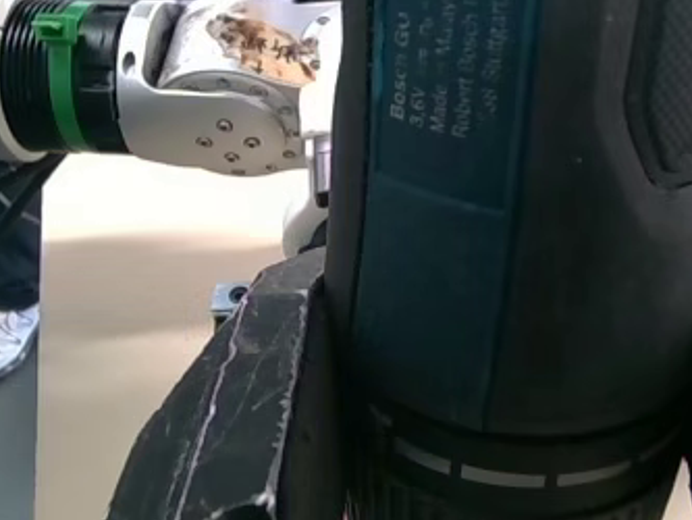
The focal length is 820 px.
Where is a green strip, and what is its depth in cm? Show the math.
Position in the image: (59, 30)
Opposite edges: (61, 11), (61, 136)
Apparent size = 136 − 11 = 125 px
Physical size ≈ 4.3 cm
Distance = focal length × physical size / apparent size = 820 × 4.3 / 125 = 28.2 cm
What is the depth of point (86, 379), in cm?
28.6
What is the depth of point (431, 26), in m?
0.061
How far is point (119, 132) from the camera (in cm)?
28.2
